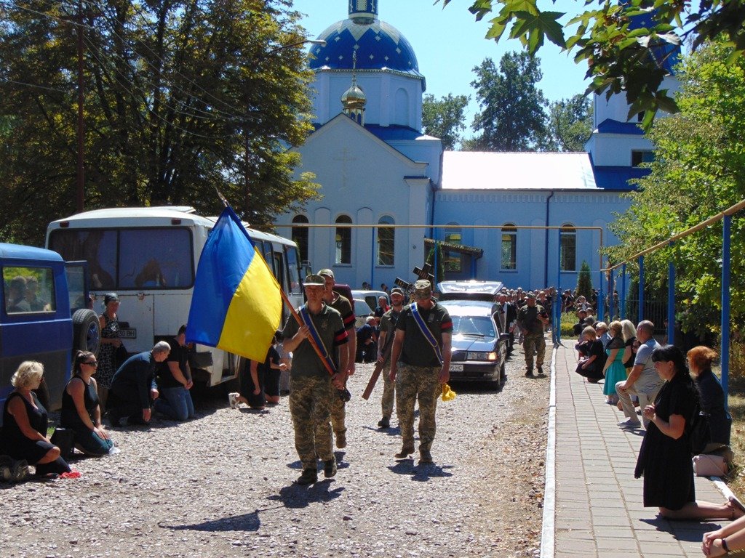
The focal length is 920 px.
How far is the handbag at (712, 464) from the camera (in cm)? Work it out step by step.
Edge pixels: (693, 465), (727, 465)
Actual size ~ 31.4 cm
Size in the image = 727 - 693 = 34 px
Depth = focal length * actual size / size in the image = 920 * 31.4 / 34 = 849.6 cm
